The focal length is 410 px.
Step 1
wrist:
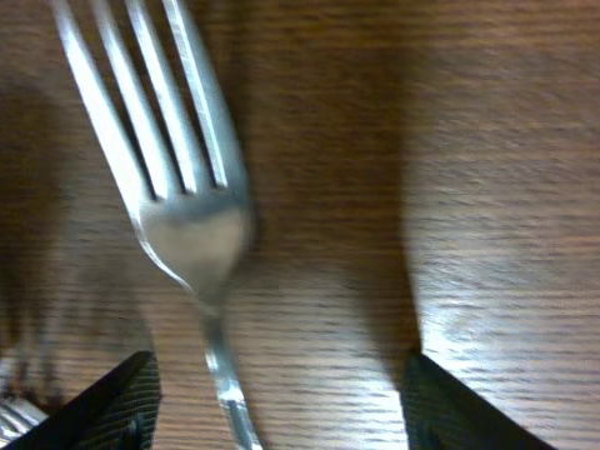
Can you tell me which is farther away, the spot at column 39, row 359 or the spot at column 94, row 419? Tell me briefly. That would be the spot at column 39, row 359.
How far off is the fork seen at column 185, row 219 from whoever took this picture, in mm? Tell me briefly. The fork seen at column 185, row 219 sits about 84 mm away.
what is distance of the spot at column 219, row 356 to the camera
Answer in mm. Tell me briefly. Roughly 97 mm from the viewpoint.
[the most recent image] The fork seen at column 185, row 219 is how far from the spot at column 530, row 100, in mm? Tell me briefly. 70 mm
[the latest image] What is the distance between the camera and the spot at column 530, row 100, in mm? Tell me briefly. 77 mm from the camera.
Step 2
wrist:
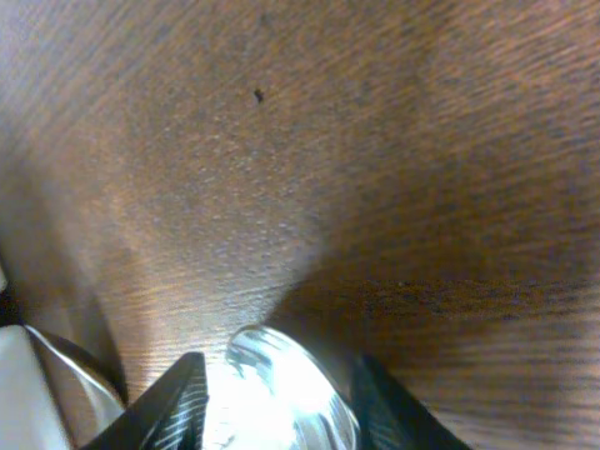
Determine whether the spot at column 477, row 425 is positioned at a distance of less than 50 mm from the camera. no
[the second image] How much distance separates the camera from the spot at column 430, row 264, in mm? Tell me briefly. Around 83 mm.
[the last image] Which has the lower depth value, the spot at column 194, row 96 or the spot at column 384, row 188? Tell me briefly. Closer: the spot at column 384, row 188
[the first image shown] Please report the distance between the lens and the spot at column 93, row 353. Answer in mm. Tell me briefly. Roughly 96 mm from the viewpoint.
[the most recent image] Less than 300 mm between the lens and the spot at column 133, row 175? yes
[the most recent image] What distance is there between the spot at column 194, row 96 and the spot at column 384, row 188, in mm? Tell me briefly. roughly 58 mm
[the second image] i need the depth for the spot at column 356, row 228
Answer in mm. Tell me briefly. 90 mm, roughly.
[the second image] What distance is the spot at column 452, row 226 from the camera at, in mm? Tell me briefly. I'd say 79 mm.
